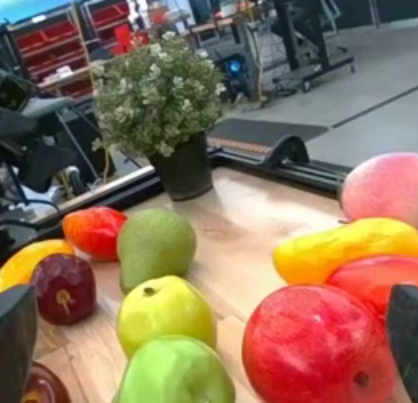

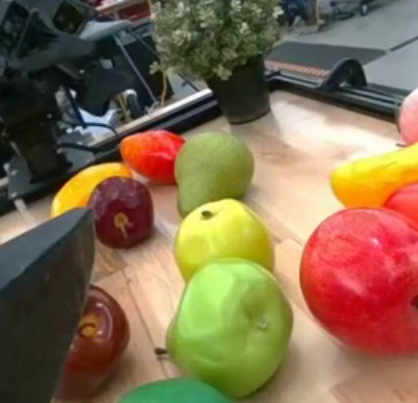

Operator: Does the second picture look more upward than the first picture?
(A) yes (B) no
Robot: B
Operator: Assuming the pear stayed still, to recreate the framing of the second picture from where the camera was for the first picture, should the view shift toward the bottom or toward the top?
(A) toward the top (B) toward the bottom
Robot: B
